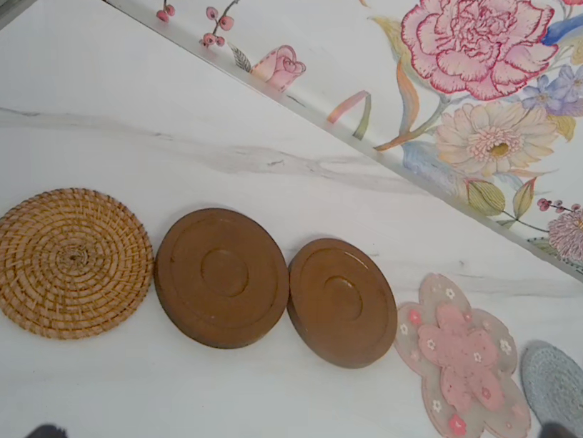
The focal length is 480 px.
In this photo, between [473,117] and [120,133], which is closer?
[120,133]

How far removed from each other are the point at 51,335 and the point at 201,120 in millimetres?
232

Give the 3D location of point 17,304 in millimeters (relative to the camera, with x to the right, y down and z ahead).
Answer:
(-172, 49, 311)

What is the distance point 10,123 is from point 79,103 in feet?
0.19

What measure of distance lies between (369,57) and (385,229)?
18.2cm

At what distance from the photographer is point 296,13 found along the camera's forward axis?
1.685 ft

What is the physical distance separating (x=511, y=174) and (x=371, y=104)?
202mm

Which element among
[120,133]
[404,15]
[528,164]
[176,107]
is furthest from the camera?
[528,164]

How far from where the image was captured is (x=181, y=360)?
0.35 meters

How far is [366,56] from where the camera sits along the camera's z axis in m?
0.53

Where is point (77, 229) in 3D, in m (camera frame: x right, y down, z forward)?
(-0.154, 0.005, 0.352)

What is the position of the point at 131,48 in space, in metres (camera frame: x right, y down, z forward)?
(-0.160, -0.161, 0.474)

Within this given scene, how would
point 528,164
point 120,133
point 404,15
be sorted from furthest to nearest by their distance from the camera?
1. point 528,164
2. point 404,15
3. point 120,133

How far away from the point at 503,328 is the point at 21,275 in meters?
0.45

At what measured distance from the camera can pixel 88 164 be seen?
38.6cm

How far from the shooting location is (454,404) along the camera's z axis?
0.43 metres

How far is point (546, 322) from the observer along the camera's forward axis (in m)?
0.56

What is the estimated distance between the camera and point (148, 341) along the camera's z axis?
341mm

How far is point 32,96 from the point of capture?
1.294 feet

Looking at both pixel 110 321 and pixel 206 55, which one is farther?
pixel 206 55

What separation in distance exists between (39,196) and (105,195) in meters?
0.04

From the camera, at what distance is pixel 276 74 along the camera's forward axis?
1.864ft

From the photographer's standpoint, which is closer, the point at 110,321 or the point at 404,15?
the point at 110,321
